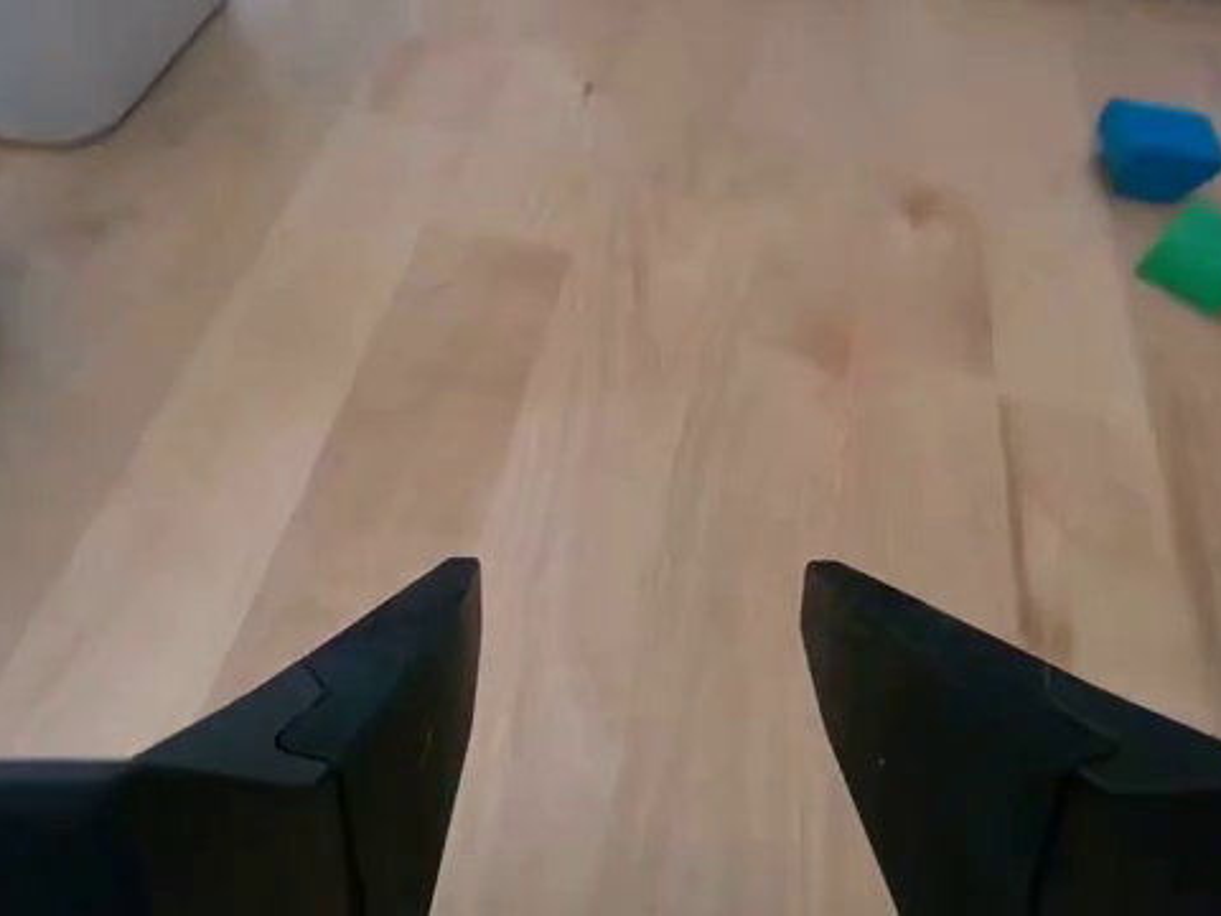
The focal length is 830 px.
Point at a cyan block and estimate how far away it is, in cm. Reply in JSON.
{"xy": [1161, 151], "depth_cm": 29.4}
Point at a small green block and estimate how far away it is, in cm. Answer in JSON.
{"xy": [1207, 258], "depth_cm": 27.3}
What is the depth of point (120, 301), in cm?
24.3
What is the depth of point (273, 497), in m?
0.212
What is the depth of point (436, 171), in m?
0.286
